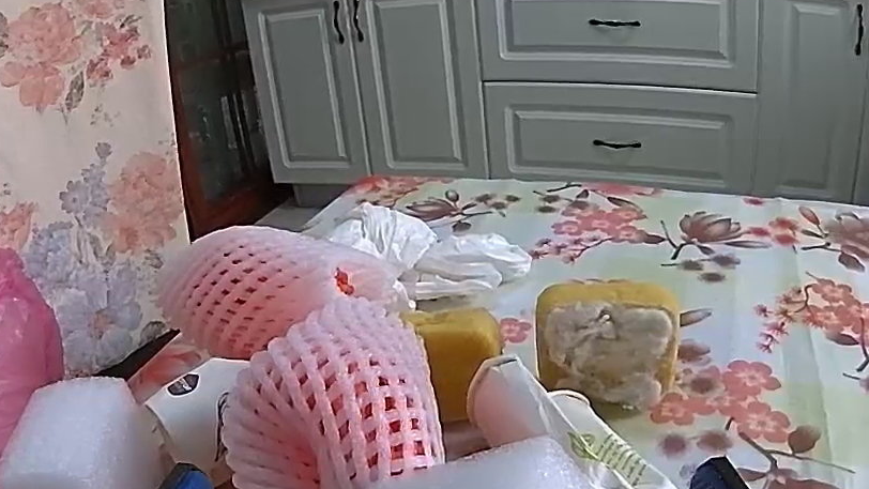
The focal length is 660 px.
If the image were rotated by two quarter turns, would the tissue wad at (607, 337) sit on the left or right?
Left
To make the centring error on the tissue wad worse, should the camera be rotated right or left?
Left
